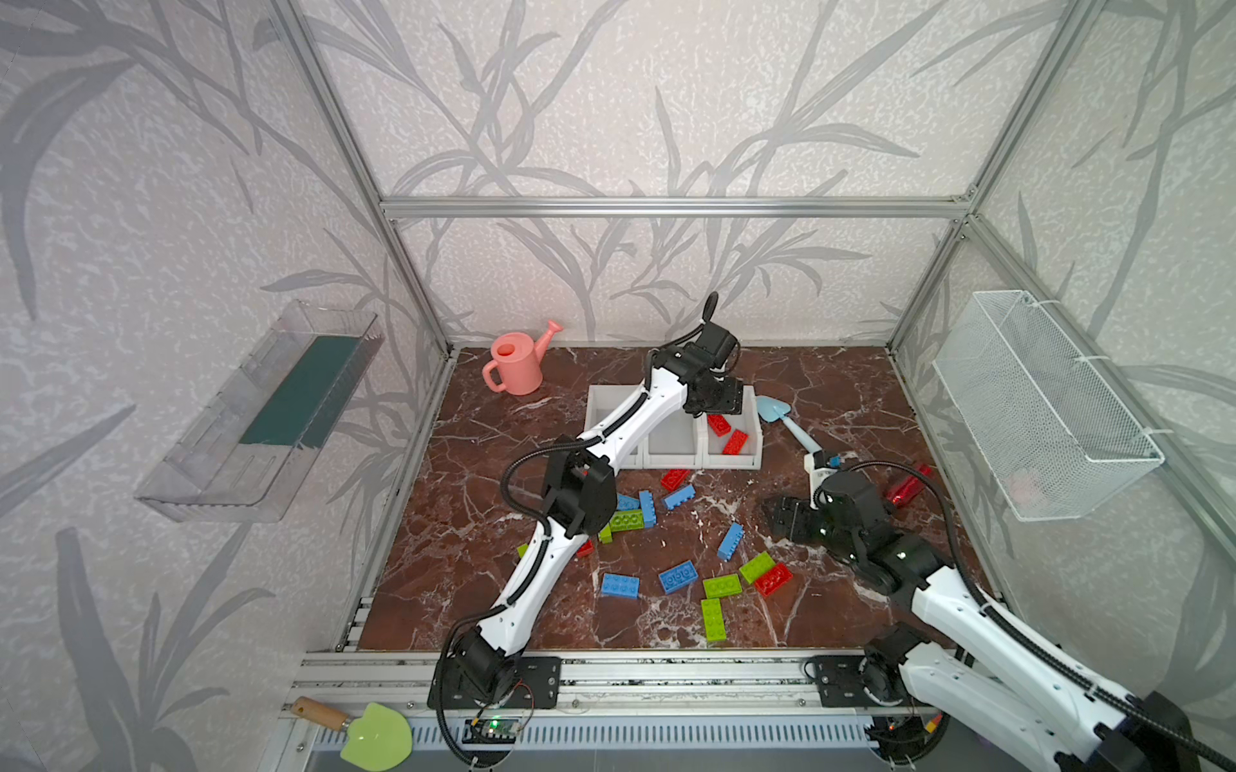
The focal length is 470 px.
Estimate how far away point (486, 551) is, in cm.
89.2
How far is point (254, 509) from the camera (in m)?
0.544
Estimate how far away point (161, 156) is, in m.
0.553
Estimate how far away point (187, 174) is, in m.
0.582
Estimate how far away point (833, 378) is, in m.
1.166
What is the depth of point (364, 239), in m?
0.945
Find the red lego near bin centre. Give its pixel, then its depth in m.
(673, 480), 0.960 m
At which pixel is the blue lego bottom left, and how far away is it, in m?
(613, 585), 0.835 m
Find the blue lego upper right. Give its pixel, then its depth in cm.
(688, 493), 93.8 cm
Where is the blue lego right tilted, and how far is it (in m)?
(734, 534), 0.879 m
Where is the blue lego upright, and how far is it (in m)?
(646, 500), 0.935 m
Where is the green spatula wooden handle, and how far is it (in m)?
(377, 737), 0.707 m
